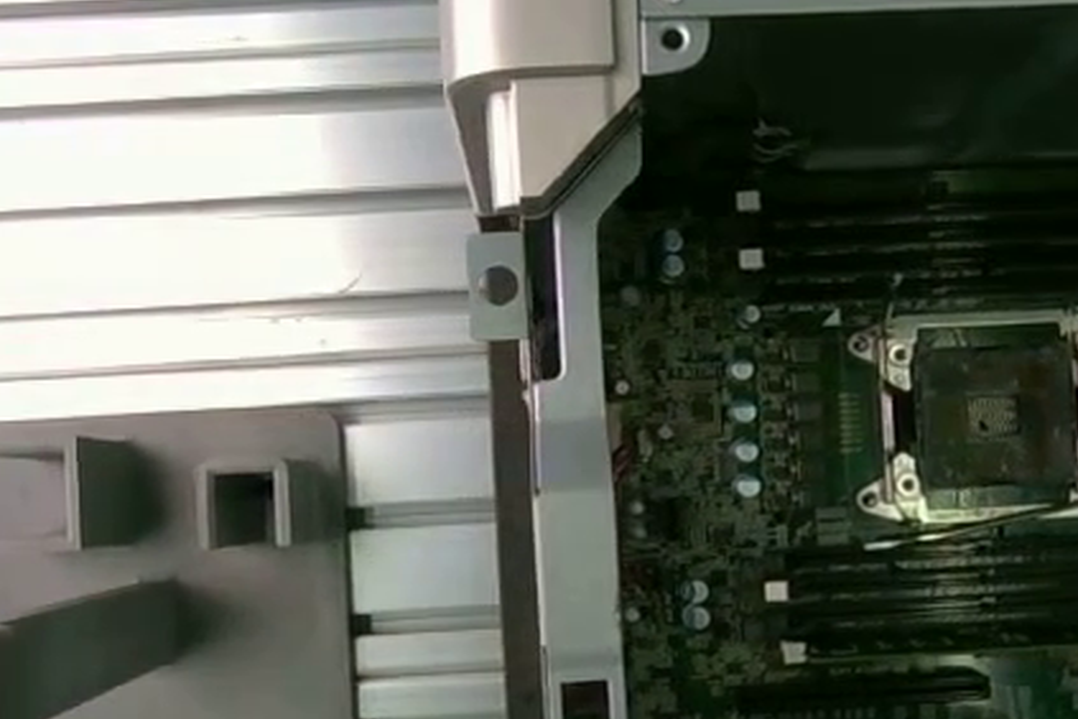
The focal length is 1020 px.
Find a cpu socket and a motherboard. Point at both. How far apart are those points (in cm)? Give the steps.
Cpu socket: pixel (1000, 401), depth ≈ 36.2 cm
Motherboard: pixel (992, 455), depth ≈ 36.2 cm
Offset across the image ≈ 1.9 cm
Depth offset = 36.2 - 36.2 = 0.0 cm
Distance = sqrt(offset across the image^2 + depth offset^2) = sqrt(1.9^2 + 0.0^2) = 1.9 cm
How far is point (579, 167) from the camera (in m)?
0.23
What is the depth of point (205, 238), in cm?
38.2
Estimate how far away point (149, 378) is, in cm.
38.0
